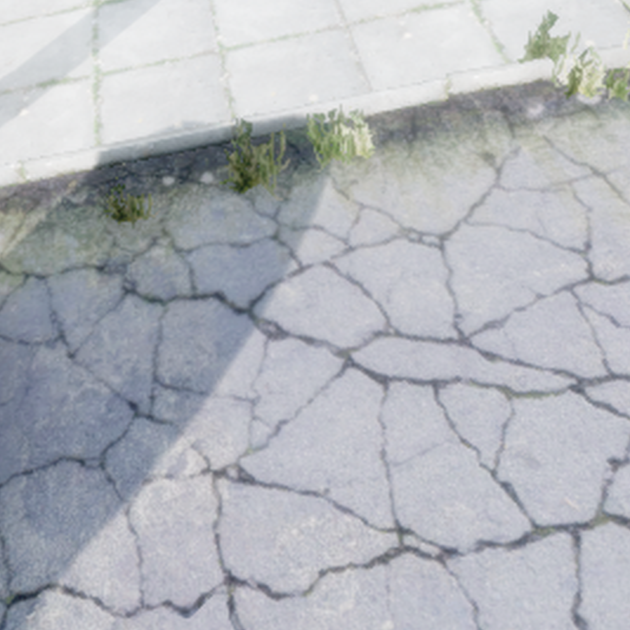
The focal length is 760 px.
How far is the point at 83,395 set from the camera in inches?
163

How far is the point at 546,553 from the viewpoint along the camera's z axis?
3.59 metres

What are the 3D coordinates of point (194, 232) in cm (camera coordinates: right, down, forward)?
(-79, -54, 476)

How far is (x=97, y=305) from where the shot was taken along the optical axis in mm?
4480

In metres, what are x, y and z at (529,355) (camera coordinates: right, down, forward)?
(1.10, 0.19, 4.14)

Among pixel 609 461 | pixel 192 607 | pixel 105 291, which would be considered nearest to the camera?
pixel 192 607

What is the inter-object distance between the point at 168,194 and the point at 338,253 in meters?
1.26

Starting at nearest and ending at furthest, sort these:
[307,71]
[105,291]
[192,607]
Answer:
1. [192,607]
2. [105,291]
3. [307,71]

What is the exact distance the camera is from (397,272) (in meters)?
4.49

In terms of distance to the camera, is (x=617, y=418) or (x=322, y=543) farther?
(x=617, y=418)

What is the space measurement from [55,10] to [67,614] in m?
5.06

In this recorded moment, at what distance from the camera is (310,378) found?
163 inches

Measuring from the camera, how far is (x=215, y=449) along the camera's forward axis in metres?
3.93

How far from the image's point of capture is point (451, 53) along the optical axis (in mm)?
5556

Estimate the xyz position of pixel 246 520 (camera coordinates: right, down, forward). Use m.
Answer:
(-0.35, 0.98, 3.72)

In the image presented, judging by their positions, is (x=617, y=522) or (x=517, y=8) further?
(x=517, y=8)

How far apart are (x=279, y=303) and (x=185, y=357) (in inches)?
24.9

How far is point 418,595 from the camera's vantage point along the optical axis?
351 cm

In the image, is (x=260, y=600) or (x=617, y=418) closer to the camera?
(x=260, y=600)

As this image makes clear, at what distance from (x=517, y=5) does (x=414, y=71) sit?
1.08m

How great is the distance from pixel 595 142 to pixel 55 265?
139 inches

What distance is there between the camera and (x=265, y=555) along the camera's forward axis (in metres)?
3.63

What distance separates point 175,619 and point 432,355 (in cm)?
185
